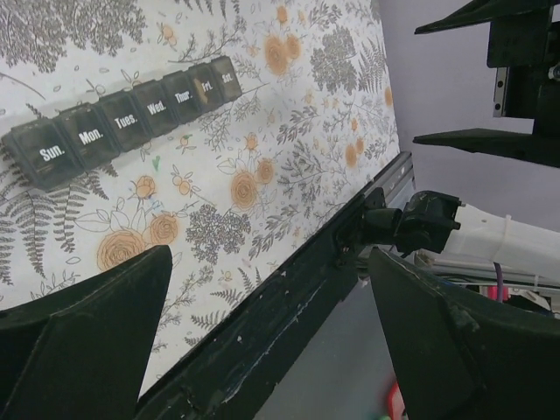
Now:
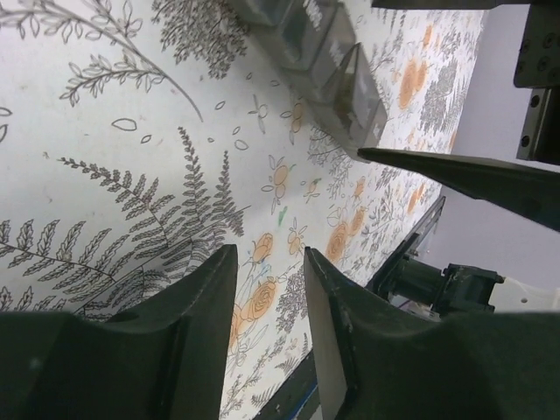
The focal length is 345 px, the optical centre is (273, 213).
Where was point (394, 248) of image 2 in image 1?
[345, 200]
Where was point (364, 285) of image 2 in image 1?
[313, 234]
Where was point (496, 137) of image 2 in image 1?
[429, 82]
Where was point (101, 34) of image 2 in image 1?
out of view
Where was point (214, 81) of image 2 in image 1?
[46, 74]
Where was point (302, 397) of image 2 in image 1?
[271, 335]
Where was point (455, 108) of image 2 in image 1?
[373, 68]
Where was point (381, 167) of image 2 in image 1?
[275, 125]
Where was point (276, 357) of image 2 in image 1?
[208, 284]
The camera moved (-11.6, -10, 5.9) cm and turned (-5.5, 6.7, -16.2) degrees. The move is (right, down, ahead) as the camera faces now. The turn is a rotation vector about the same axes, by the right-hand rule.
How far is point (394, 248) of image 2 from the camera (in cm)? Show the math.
Match in image 1: (345, 200)
Lens distortion: small
Corrected for the turn = (345, 200) rotated by (5.5, -6.7, 16.2) degrees = (310, 182)
Parallax in x = 310 − 394 = -84 px
Pixels from centre = 310 − 273 = 37 px
Depth = (focal length × move right − pixels from centre × move ahead) / parallax = (345 × (-11.6) − 37 × 5.9) / (-84) = (-4002 − 218.3) / (-84) = -4220.3 / (-84) = 50.2 cm
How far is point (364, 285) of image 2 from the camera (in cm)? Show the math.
Match in image 1: (313, 234)
Lens distortion: small
Corrected for the turn = (313, 234) rotated by (5.5, -6.7, 16.2) degrees = (270, 206)
Parallax in x = 270 − 364 = -94 px
Pixels from centre = 270 − 273 = -3 px
Depth = (focal length × move right − pixels from centre × move ahead) / parallax = (345 × (-11.6) − (-3) × 5.9) / (-94) = (-4002 − (-17.7)) / (-94) = -3984.3 / (-94) = 42.4 cm
